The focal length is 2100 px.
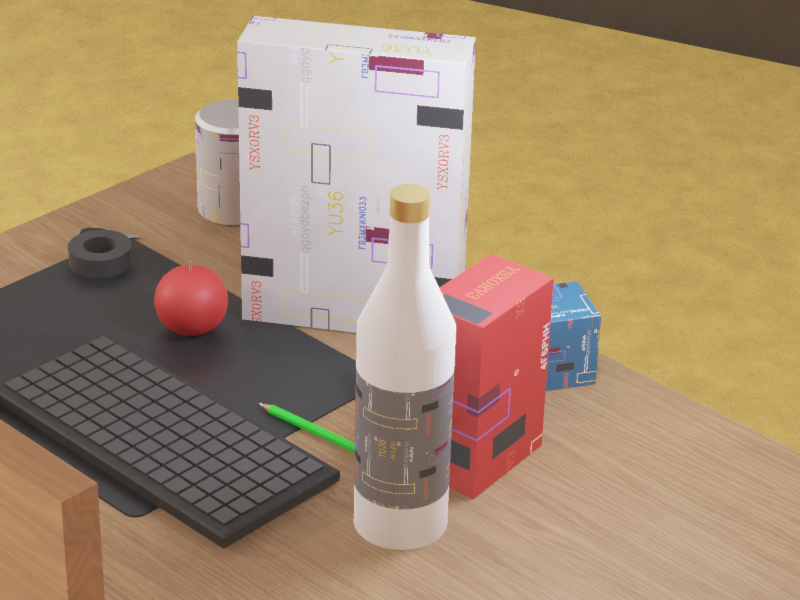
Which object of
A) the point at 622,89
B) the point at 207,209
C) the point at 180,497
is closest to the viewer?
the point at 180,497

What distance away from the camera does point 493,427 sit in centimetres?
171.8

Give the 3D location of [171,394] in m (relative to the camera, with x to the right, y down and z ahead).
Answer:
(-0.198, 0.082, 1.821)

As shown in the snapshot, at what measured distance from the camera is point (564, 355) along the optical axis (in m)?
1.859

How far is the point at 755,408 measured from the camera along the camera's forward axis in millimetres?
3448

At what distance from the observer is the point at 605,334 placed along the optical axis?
3633 mm

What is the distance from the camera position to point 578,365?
186.9cm

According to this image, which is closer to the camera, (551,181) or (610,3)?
(551,181)

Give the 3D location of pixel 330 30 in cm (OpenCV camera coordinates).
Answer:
(-6.1, -23.5, 183.8)

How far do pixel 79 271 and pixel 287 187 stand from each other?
262 mm

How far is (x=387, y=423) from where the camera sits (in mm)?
1613

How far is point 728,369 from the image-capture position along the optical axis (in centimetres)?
354.7

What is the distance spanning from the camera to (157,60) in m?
4.547

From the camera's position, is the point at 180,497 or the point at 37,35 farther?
the point at 37,35

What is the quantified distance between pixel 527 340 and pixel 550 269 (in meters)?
2.113

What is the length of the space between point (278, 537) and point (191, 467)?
4.06 inches

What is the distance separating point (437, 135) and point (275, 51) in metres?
0.157
